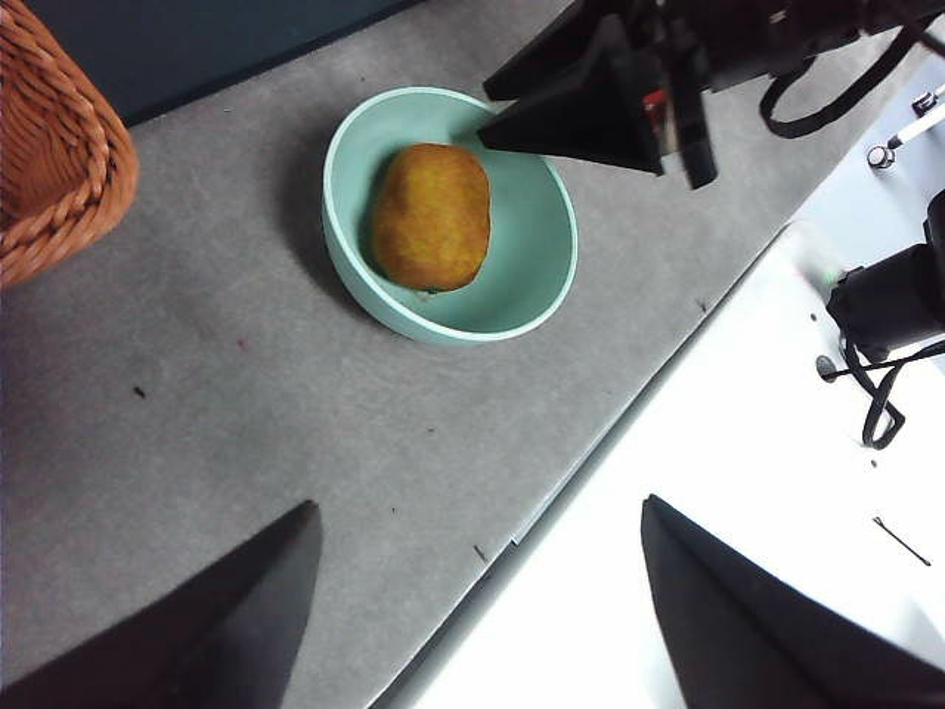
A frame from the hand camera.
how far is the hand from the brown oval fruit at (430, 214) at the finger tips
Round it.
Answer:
about 20cm
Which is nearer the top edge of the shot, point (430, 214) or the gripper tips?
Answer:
point (430, 214)
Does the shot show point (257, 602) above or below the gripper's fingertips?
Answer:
below
